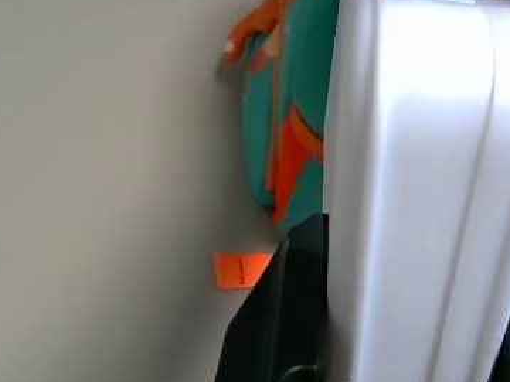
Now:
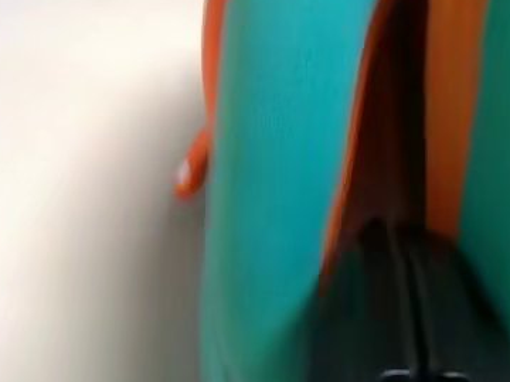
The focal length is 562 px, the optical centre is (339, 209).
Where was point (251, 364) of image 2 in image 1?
[282, 78]
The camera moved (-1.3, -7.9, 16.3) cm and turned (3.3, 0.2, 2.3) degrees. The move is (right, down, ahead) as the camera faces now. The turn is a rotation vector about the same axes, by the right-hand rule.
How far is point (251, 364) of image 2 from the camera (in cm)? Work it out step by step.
Same point in image 1: (282, 78)
Lens distortion: small
Without the rotation = (282, 78) rotated by (-3.3, -0.2, -2.3) degrees = (276, 114)
Shift in y = 114 - 364 = -250 px
Pixels from centre = 114 - 209 = -95 px
Depth = (focal length * move down - pixels from centre * move ahead) / shift = (562 * (-7.9) - (-95) * 16.3) / (-250) = (-4439.8 - (-1548.5)) / (-250) = -2891.3 / (-250) = 11.6 cm
